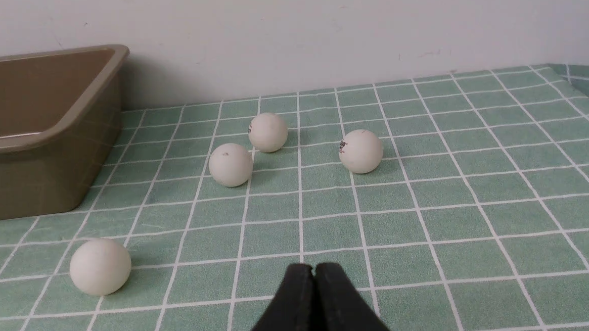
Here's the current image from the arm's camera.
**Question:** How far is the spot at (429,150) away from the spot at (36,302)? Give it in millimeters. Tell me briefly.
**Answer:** Looks like 354 millimeters.

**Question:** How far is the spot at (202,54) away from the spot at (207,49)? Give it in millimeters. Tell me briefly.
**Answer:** Looks like 8 millimeters.

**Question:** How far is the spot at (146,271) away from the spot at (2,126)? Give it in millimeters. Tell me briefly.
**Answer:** Looks like 340 millimeters.

